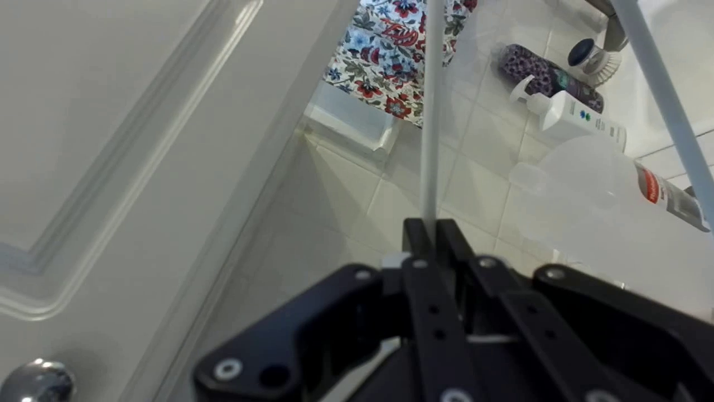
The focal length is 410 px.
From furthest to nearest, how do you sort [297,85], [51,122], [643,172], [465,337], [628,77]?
1. [628,77]
2. [643,172]
3. [297,85]
4. [51,122]
5. [465,337]

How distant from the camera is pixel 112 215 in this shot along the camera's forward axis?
23.7 centimetres

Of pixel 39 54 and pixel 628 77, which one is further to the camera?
pixel 628 77

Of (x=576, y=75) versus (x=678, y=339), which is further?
(x=576, y=75)

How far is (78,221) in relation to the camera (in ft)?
0.756

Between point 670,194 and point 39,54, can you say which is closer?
point 39,54

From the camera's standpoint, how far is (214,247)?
251 mm

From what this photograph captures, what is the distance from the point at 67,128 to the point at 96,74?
0.128 ft

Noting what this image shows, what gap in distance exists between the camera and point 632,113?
73.1cm

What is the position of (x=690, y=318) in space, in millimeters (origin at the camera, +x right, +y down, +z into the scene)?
(82, 29, 101)

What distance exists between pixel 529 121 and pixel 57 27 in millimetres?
746

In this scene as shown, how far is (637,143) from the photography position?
670mm

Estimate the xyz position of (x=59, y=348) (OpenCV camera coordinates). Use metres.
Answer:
(-0.155, 0.076, 0.213)

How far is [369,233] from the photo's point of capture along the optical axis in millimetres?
626

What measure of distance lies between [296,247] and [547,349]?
519 mm

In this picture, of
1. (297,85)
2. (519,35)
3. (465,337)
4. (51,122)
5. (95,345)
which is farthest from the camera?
(519,35)

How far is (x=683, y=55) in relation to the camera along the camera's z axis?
2.398ft

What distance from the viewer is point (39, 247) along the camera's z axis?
0.221 meters

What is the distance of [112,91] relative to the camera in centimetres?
25.4

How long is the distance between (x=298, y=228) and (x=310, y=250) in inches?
1.43

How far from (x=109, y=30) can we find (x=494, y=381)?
29.8 cm

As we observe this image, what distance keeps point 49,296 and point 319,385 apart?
7.60 inches

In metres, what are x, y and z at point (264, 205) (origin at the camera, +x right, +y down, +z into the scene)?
(-0.135, 0.005, 0.585)
